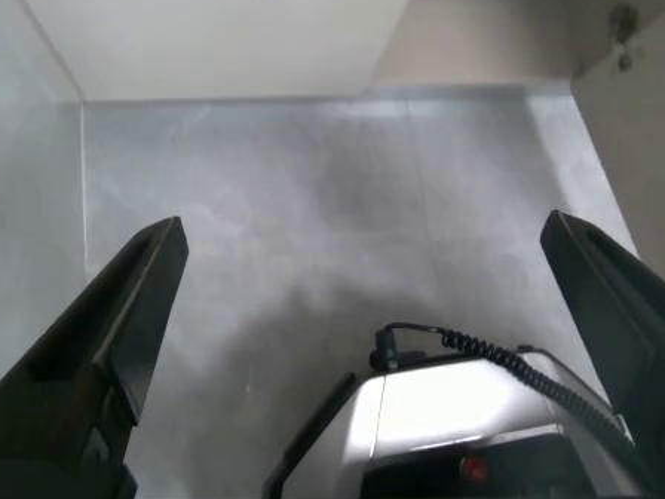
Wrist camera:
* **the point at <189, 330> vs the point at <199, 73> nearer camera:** the point at <199, 73>
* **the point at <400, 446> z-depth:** 0.522 meters
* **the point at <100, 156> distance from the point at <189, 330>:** 0.302 meters
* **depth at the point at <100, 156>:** 0.742 meters
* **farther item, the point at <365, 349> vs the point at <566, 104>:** the point at <566, 104>
